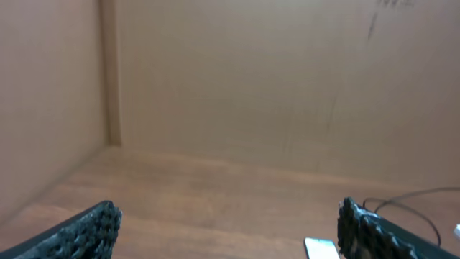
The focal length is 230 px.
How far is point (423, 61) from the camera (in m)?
0.770
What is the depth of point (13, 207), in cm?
60.1
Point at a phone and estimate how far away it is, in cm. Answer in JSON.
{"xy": [320, 247], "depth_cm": 57.5}
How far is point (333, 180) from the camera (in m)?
0.882
